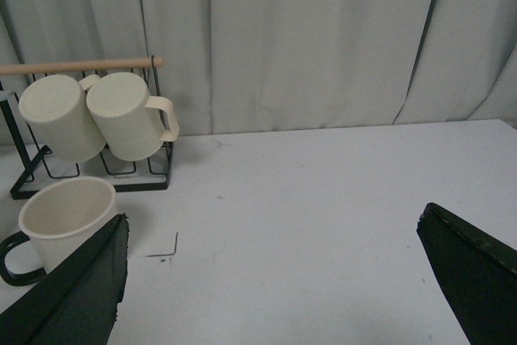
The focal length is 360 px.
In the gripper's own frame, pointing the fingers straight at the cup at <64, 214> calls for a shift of 20 centimeters to the left and 21 centimeters down.
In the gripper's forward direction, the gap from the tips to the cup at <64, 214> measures 23 centimeters.
